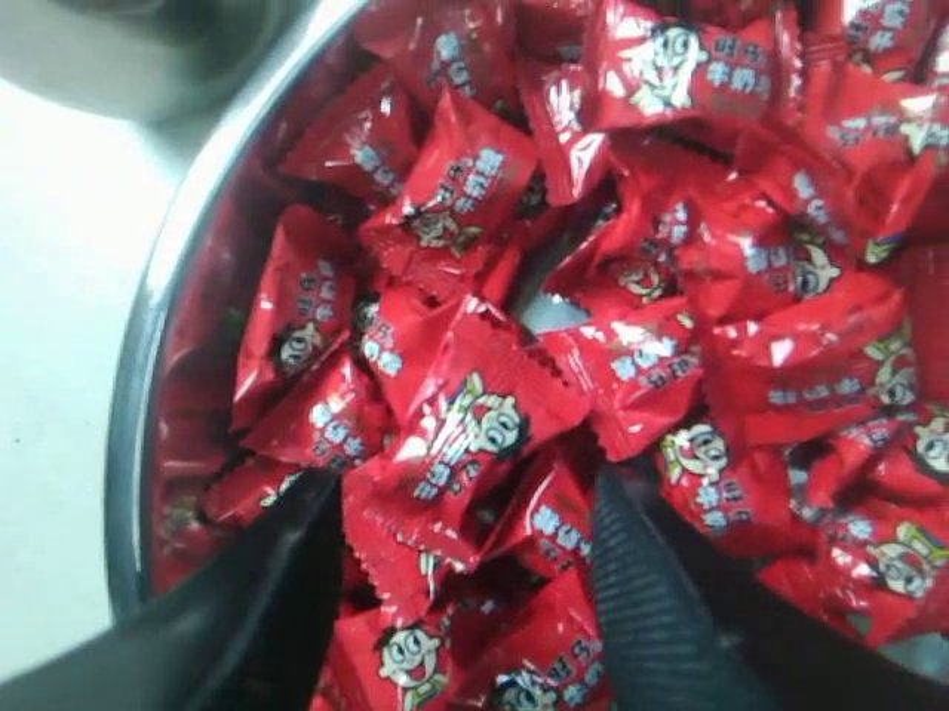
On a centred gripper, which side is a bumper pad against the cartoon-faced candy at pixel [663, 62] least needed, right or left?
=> left
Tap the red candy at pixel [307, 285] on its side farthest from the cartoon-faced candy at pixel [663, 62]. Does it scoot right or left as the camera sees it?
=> right
